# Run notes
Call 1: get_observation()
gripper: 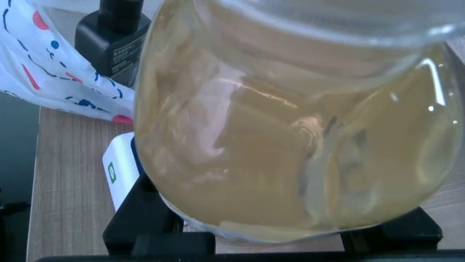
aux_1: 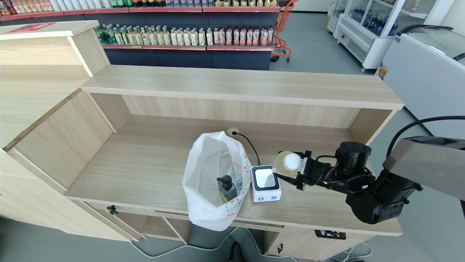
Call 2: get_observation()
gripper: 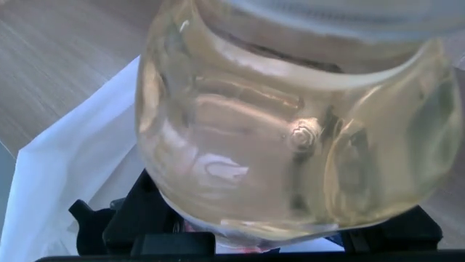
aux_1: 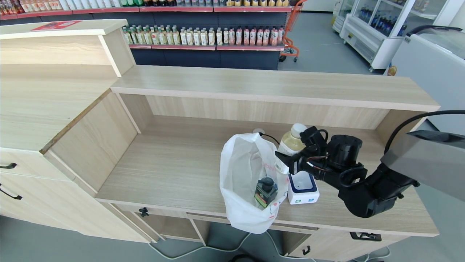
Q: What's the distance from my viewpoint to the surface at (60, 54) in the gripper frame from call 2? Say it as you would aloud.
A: Forty-two centimetres
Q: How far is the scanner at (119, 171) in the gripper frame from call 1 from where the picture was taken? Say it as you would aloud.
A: Twenty-one centimetres
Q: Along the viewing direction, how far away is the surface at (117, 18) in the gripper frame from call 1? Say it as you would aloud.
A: Twenty centimetres
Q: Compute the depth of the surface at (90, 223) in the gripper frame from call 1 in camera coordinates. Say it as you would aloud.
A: Twenty-two centimetres
